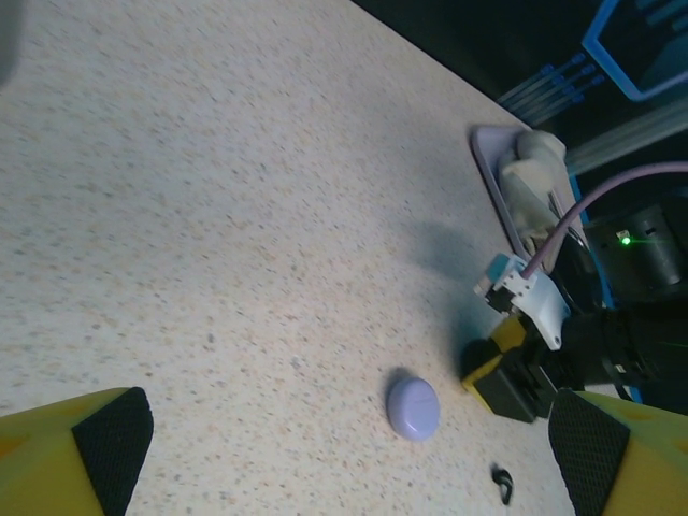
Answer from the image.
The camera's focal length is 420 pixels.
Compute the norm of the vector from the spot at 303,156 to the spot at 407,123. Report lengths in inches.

7.1

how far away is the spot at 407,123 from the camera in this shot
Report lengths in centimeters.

48.8

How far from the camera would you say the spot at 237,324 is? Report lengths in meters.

0.275

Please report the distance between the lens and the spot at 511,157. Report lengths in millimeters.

612

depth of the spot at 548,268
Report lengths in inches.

22.5

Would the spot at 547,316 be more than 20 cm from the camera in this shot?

yes

